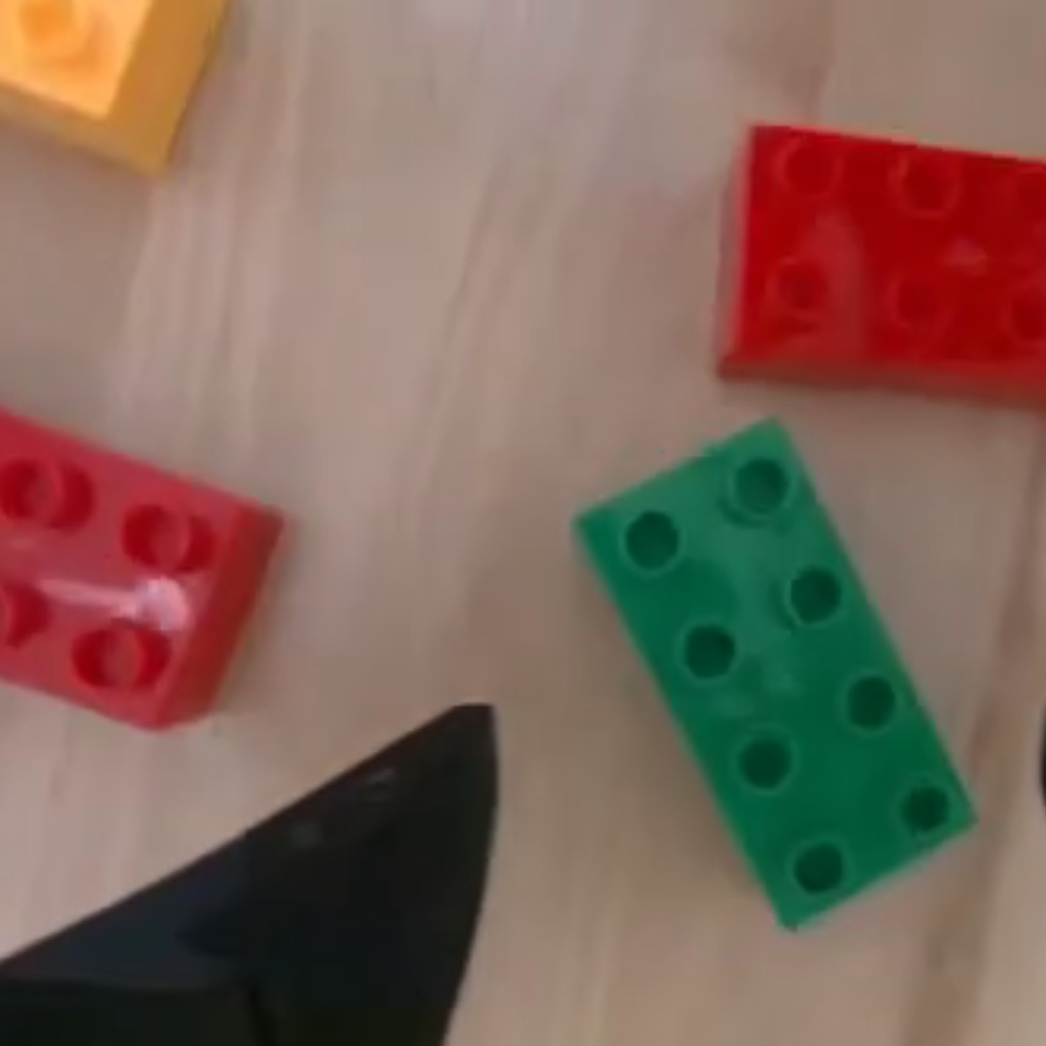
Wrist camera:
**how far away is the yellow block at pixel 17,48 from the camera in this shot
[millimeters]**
125 mm.

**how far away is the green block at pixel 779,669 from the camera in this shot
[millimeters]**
137 mm.

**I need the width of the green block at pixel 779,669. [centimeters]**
Maybe 3.1 cm.

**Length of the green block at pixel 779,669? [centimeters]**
It's about 6.2 cm long.

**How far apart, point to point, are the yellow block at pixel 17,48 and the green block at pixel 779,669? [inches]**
It's about 4.9 in.

